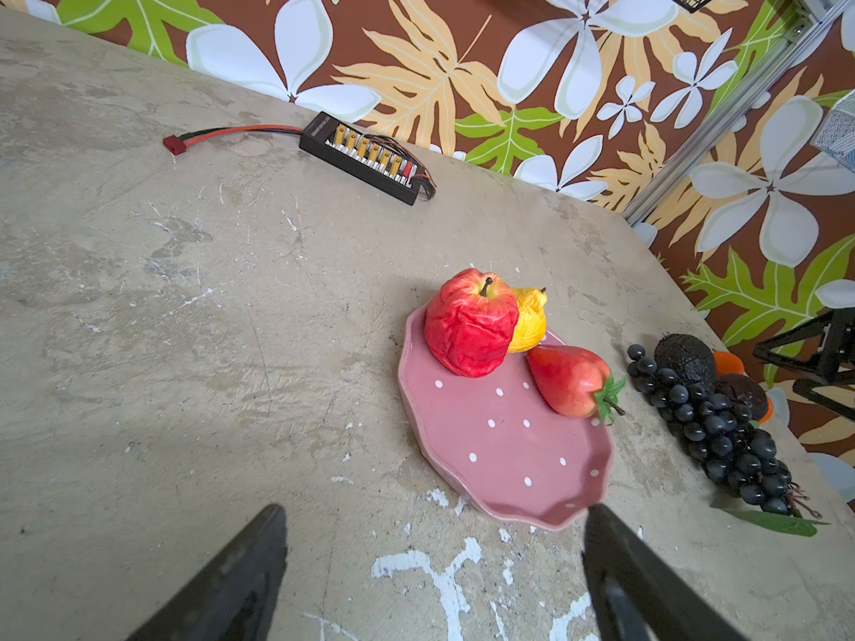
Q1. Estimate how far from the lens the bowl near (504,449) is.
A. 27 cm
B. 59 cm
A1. A

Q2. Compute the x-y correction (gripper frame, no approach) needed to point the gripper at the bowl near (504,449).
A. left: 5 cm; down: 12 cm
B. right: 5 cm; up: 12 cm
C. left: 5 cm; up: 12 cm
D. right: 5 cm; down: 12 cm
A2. D

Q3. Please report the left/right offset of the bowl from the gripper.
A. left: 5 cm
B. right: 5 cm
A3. B

